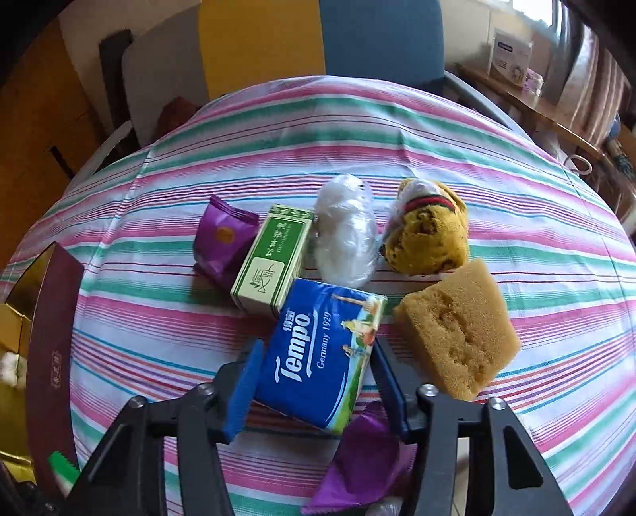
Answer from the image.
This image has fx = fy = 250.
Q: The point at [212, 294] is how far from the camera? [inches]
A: It's about 6.5 inches away.
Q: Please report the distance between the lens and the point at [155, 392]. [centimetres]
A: Looks like 12.8 centimetres.
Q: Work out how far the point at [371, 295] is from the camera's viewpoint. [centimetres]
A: Looks like 11.4 centimetres.
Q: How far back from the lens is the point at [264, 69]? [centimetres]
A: The camera is 52.3 centimetres from the point at [264, 69].
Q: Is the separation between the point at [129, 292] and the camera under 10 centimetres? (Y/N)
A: N.
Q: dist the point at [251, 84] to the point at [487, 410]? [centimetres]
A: 85.5 centimetres or so.
